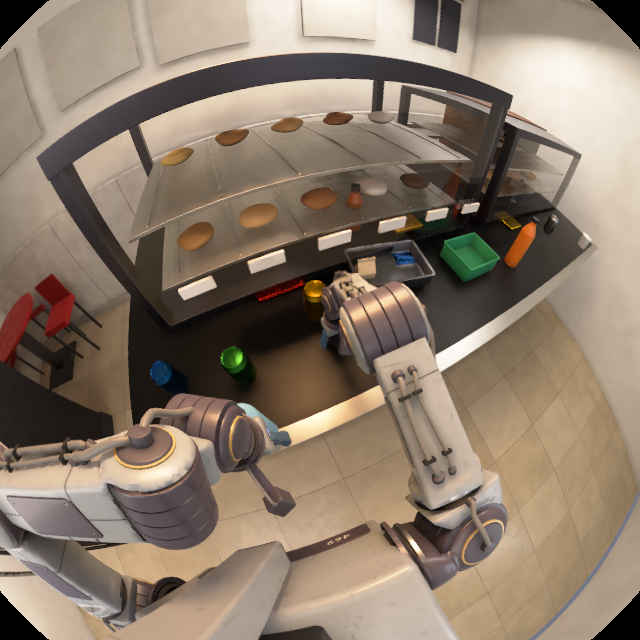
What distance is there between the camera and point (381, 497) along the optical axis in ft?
3.794

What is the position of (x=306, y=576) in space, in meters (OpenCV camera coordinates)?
(-0.014, 0.266, 0.165)

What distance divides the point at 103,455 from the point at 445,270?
38.52 inches

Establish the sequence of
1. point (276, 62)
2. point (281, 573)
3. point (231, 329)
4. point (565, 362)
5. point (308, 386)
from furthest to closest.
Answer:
point (565, 362), point (231, 329), point (308, 386), point (276, 62), point (281, 573)

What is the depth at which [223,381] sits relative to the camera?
0.639 metres

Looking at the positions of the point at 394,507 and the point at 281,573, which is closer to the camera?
the point at 281,573

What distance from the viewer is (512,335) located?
1666 millimetres

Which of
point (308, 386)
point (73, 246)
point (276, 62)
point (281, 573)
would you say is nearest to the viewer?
point (281, 573)

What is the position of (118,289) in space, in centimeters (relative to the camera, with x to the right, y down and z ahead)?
(-192.5, -29.1, 186.8)

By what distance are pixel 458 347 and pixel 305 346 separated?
0.442m

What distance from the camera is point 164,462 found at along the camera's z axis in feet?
0.328

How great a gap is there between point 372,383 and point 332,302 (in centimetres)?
25.8

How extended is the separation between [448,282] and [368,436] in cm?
100.1

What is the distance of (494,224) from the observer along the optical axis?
1013mm

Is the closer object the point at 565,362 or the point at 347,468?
the point at 347,468

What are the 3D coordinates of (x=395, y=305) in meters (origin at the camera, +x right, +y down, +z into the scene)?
(0.072, -0.014, 0.234)

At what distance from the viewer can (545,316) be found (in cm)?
174.9

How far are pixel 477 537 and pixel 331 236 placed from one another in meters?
0.692

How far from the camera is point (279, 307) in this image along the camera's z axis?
2.504 ft

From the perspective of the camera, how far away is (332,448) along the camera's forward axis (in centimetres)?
133.0

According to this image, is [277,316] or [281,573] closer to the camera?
[281,573]

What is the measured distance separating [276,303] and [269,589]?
71.4 centimetres

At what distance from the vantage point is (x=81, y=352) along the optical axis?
1675mm
